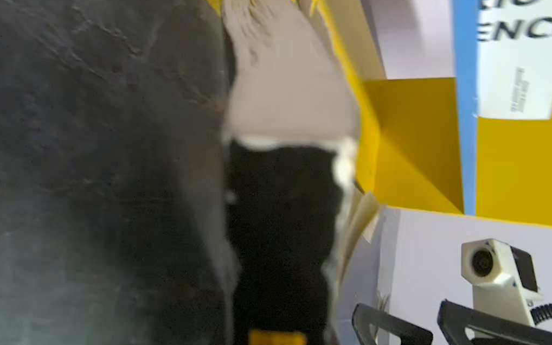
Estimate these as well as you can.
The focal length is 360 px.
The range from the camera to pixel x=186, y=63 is 20.1 cm.
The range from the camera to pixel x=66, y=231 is 14.9 cm.
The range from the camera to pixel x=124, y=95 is 16.6 cm.
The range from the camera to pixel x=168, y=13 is 18.4 cm.
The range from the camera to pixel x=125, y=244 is 17.6 cm.
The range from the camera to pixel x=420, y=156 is 54.1 cm.
